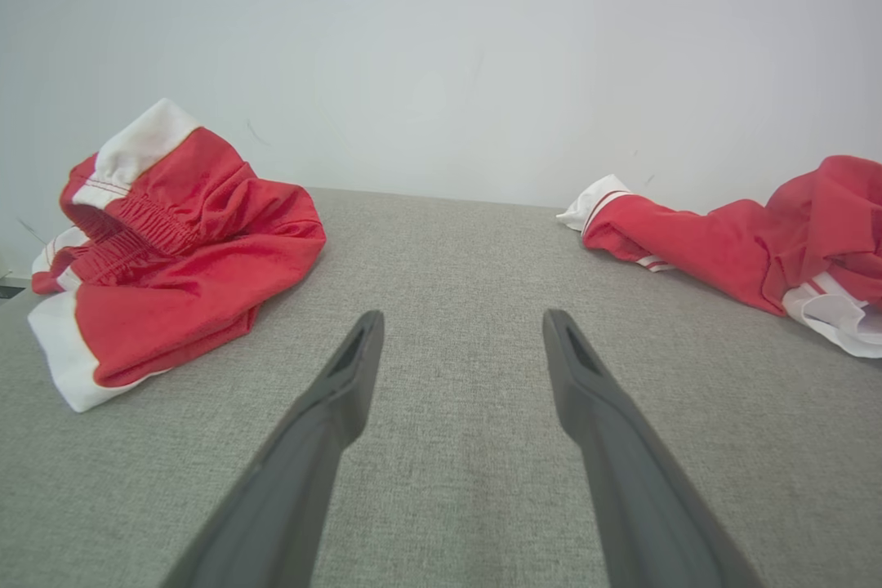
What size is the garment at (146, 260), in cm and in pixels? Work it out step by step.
Actual size ≈ 15.2 cm
Endpoints: (40, 343), (255, 176)
Apparent size = √((255 − 40)² + (343 − 176)²) = 272 px
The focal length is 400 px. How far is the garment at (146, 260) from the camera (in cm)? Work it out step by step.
Depth = focal length × actual size ÷ apparent size = 400 × 15.2 ÷ 272 = 22.4 cm
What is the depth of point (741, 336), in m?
0.260
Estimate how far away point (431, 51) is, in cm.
51.0
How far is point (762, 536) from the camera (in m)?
0.166
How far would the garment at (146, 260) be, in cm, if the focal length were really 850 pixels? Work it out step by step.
Depth = focal length × actual size ÷ apparent size = 850 × 15.2 ÷ 272 = 47.5 cm
